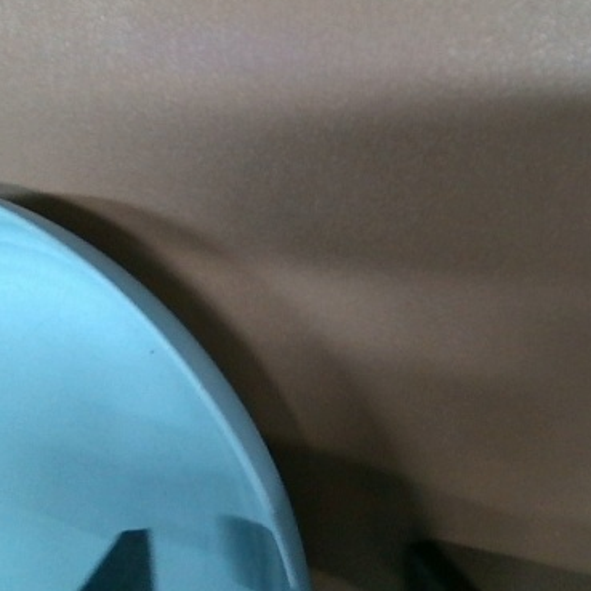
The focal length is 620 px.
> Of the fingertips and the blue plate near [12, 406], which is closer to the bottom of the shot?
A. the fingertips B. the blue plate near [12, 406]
A.
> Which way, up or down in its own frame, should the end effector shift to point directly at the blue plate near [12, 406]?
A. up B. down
A.
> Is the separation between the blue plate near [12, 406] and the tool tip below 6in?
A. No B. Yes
B.
